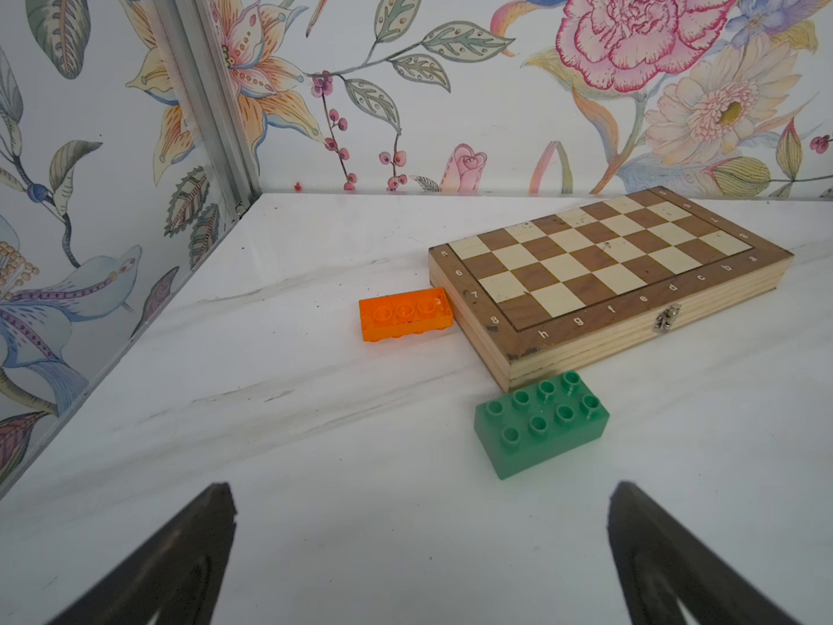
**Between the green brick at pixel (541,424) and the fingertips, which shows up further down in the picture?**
The fingertips

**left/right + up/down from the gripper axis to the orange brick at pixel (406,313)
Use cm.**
Left: 0.8 centimeters; down: 5.2 centimeters

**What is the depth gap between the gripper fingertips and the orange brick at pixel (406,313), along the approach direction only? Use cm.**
17.9 centimeters

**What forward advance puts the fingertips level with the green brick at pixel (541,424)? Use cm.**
8.7 centimeters

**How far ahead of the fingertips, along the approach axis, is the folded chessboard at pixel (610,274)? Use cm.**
18.3 centimeters

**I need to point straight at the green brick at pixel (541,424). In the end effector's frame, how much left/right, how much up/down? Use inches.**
Right: 2.5 inches; down: 2.4 inches

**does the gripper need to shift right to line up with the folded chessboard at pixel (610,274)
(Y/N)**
Y

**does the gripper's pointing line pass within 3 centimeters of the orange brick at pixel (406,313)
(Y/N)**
N

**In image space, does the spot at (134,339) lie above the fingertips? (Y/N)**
Y

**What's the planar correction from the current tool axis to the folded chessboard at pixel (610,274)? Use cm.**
Right: 13.5 centimeters; down: 2.6 centimeters

